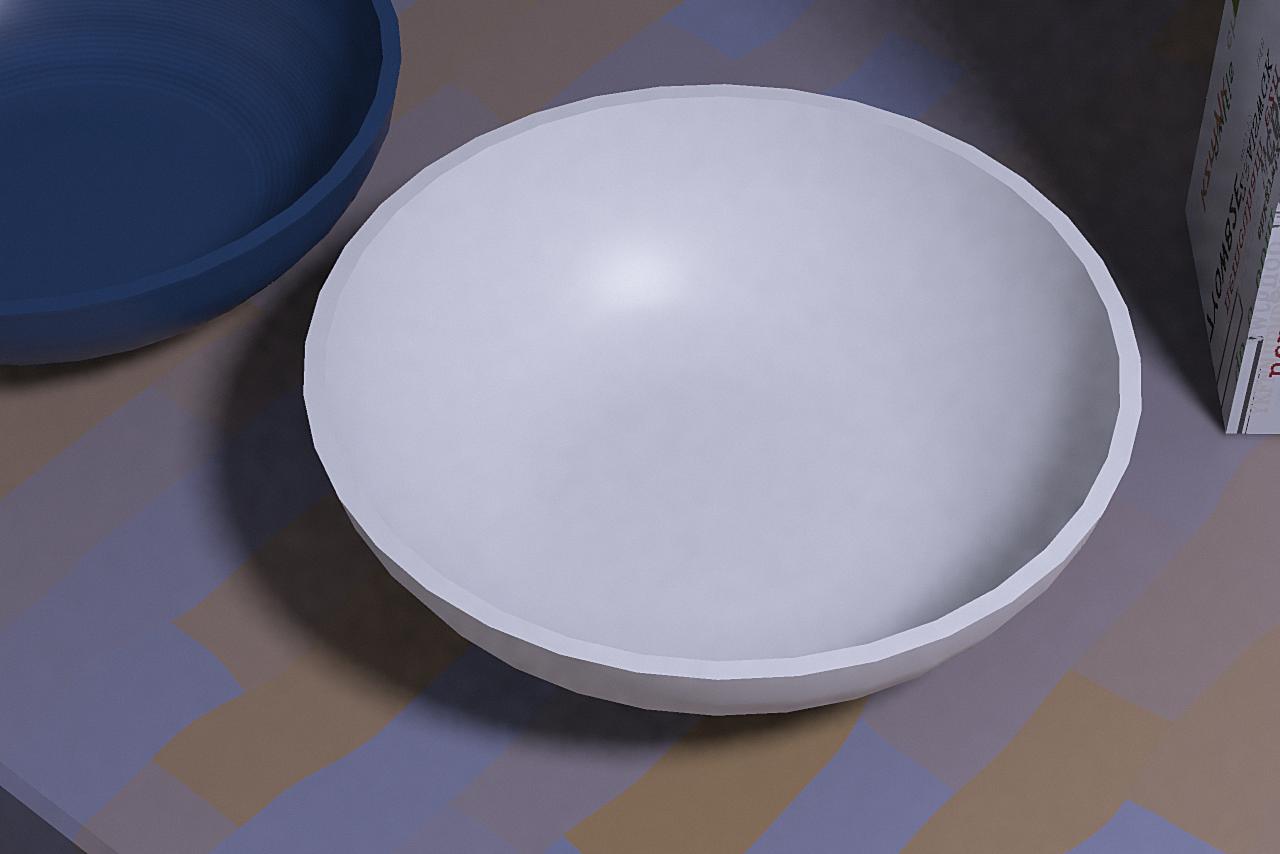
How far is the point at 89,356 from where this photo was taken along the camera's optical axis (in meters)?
0.41

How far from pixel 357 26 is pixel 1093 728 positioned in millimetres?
171

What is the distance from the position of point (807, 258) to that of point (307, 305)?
0.08 m

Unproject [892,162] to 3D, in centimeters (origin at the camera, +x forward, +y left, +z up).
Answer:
(42.4, -3.9, 4.1)

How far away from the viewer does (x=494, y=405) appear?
41.8 cm

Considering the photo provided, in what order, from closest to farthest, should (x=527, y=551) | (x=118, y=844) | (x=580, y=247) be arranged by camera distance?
(x=118, y=844), (x=527, y=551), (x=580, y=247)

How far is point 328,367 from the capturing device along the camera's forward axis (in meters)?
0.39

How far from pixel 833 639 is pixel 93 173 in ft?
0.52

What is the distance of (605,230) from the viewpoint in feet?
1.41

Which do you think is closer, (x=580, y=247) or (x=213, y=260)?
(x=213, y=260)

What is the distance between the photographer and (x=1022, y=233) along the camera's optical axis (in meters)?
0.41

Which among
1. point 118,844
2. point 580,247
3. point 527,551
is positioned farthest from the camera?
point 580,247

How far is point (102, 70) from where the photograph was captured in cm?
47.8

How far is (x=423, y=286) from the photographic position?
0.41m

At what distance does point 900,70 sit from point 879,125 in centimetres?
6.7

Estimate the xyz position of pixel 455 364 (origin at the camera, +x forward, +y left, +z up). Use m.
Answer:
(0.416, 0.028, 0.010)

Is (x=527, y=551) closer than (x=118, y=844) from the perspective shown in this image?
No

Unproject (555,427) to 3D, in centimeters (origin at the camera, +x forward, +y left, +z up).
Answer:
(42.0, 1.3, 0.0)

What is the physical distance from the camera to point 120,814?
37.5 cm

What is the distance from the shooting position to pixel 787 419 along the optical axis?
42.1 centimetres

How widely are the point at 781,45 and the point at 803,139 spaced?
67 millimetres

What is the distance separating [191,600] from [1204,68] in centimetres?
20.8

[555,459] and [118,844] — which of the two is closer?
[118,844]
